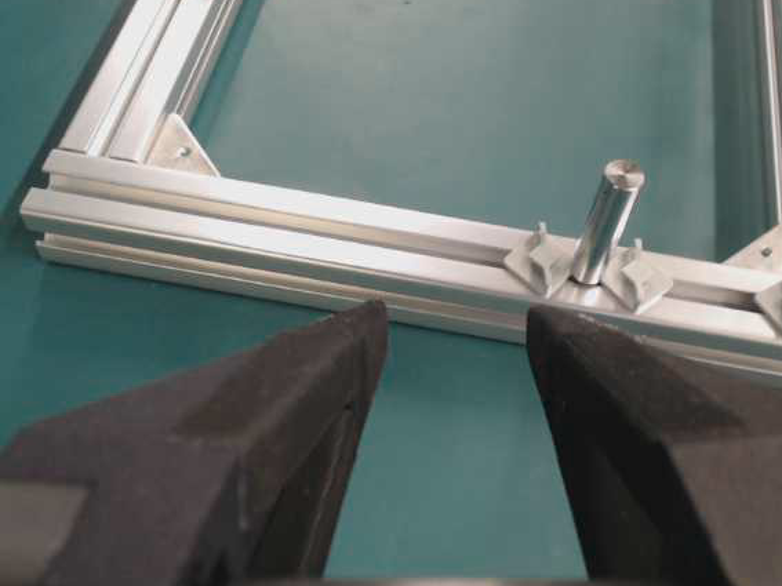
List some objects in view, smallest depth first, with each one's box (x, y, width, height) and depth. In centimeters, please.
metal cylindrical rod: [571, 160, 74, 125], 26.2 cm
metal angle bracket: [601, 239, 72, 74], 30.2 cm
metal angle bracket: [503, 222, 69, 76], 30.4 cm
metal angle bracket: [145, 113, 76, 63], 33.5 cm

